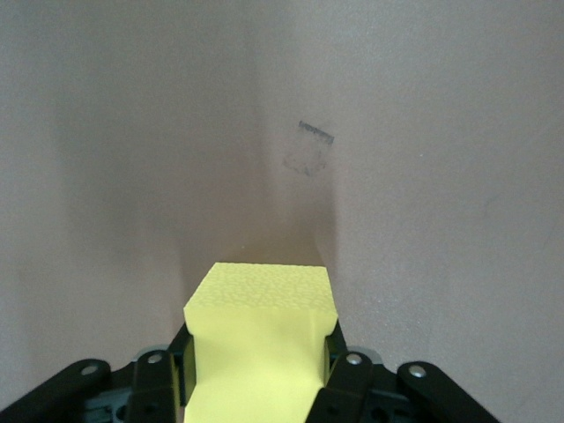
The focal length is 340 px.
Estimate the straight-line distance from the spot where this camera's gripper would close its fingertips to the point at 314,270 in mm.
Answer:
44

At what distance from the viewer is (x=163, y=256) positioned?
187mm

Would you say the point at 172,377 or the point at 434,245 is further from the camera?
the point at 434,245

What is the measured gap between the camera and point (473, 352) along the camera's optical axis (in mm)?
187

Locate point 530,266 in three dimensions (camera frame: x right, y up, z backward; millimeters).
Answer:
(131, -27, -180)

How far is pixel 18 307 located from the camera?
0.194 meters

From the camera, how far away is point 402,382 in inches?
4.22

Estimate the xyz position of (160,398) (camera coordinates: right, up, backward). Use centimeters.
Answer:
(-3.2, -4.8, -8.8)

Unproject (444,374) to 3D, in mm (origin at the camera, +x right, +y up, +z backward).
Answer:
(50, -50, -106)

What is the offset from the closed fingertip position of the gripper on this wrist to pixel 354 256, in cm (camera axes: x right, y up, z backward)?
(4.8, 4.0, -1.9)

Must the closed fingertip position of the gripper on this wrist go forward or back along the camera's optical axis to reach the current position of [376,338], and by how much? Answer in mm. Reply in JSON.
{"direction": "forward", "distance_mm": 24}

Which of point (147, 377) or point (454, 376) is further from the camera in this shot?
point (454, 376)

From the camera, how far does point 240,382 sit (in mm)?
129

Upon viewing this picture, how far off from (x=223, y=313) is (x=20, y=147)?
0.500ft

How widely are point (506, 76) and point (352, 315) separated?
0.147 metres

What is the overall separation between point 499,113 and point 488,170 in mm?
29

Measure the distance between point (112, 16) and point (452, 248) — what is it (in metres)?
0.215

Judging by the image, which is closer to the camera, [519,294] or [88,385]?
[88,385]

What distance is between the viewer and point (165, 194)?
0.184m

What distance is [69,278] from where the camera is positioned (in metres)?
0.191

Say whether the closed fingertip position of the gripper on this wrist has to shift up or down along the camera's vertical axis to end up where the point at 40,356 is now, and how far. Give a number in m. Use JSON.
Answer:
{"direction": "down", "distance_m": 0.020}

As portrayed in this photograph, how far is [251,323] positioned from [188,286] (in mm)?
75

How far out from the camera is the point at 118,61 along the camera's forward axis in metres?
0.177

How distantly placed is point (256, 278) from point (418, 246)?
8.8 cm

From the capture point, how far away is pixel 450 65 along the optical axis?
0.561 feet
